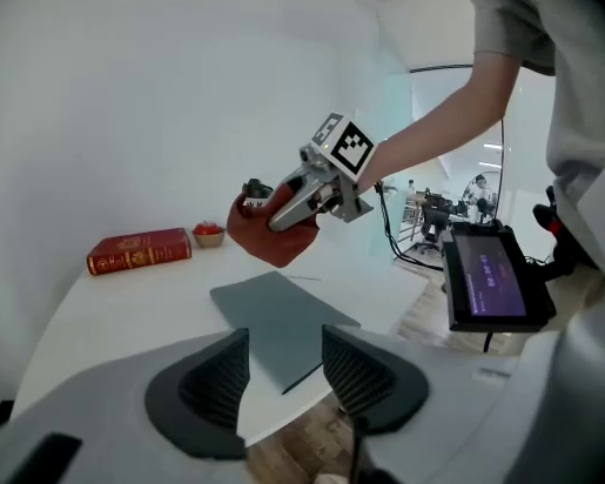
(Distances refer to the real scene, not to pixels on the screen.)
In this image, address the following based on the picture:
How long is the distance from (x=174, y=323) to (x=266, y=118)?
759mm

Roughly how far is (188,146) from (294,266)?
1.722ft

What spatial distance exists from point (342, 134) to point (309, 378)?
301mm

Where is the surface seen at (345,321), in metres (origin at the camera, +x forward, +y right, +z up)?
(0.278, 0.074, -0.130)

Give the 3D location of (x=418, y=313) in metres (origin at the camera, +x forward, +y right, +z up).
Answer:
(1.563, 1.170, -0.692)

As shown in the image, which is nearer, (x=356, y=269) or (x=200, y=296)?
(x=200, y=296)

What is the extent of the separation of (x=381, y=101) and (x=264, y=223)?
1.511m

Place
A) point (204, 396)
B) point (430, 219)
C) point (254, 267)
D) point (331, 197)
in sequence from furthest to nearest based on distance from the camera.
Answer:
point (430, 219) > point (254, 267) > point (331, 197) > point (204, 396)

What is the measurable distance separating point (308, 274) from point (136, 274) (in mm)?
423

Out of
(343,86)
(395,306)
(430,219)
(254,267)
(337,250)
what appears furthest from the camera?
(430,219)

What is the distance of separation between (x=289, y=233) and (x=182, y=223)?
0.482 metres

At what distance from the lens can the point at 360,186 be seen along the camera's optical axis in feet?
0.881

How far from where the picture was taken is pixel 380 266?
20.27 inches

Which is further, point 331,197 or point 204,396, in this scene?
point 331,197

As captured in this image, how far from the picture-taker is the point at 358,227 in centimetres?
117.1

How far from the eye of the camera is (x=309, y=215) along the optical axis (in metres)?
0.269

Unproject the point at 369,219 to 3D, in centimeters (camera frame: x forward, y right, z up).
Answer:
(122.7, 47.3, 16.1)

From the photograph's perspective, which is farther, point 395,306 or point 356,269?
point 356,269

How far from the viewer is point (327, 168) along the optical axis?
0.241 m

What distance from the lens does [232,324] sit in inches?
9.27

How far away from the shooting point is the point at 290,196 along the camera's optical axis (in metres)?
0.269

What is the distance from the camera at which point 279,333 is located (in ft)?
0.773

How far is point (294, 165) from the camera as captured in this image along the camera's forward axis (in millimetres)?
782
